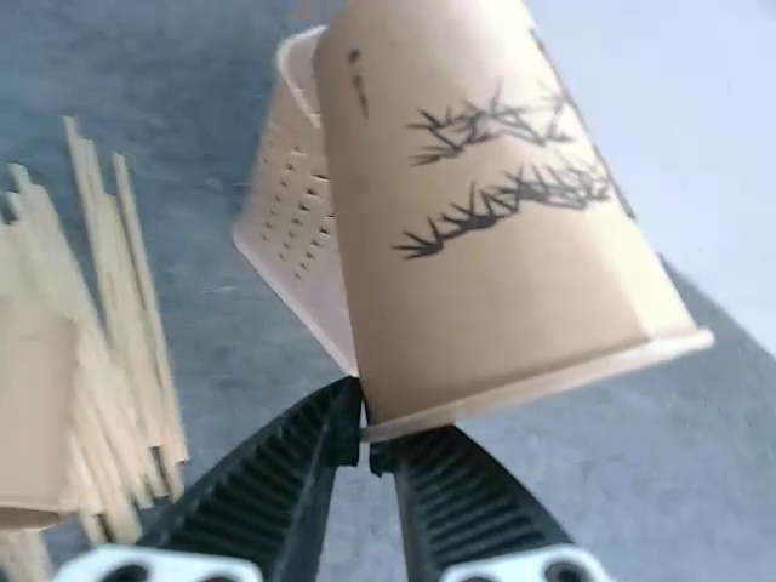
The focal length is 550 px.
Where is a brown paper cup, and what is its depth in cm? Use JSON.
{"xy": [36, 336], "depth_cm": 23.8}
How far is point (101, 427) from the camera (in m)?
0.282
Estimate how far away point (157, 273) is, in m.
0.328
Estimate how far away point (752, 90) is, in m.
0.382
